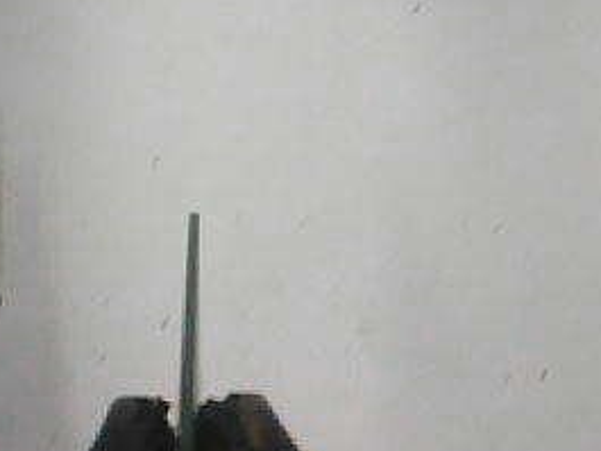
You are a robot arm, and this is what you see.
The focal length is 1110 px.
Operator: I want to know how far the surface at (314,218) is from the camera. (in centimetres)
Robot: 32.5 centimetres
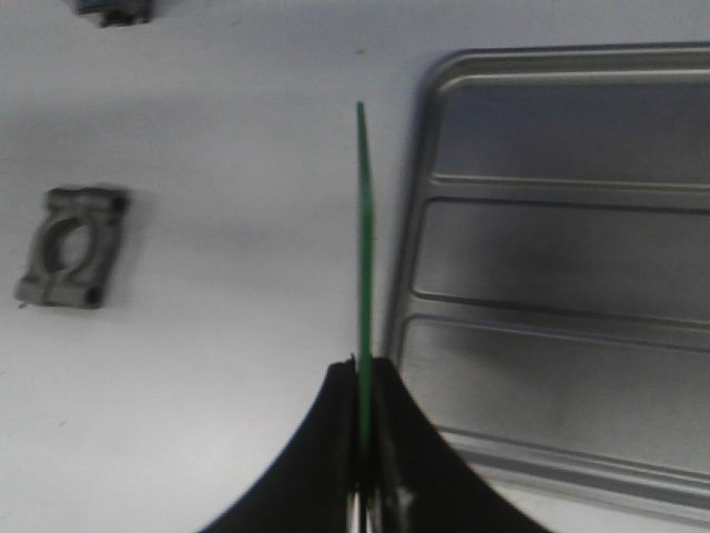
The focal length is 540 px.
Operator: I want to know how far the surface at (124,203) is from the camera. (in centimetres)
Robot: 25.0 centimetres
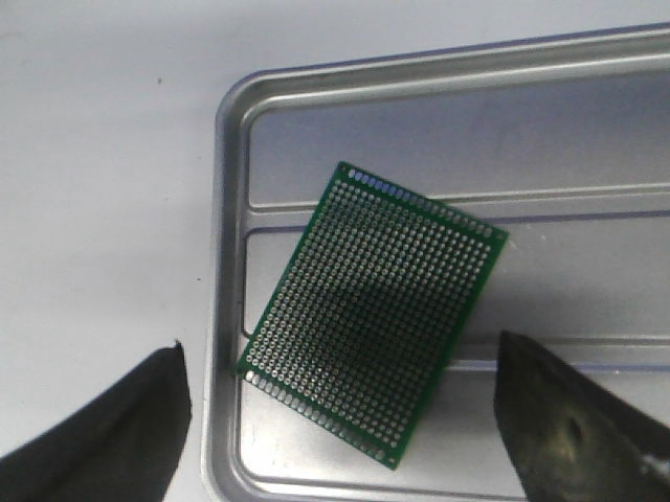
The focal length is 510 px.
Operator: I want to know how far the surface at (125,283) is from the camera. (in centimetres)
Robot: 19.3 centimetres
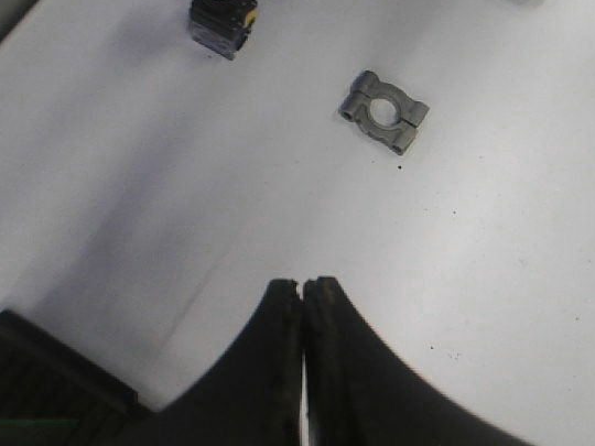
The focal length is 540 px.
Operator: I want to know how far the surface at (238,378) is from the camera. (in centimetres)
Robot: 8.0 centimetres
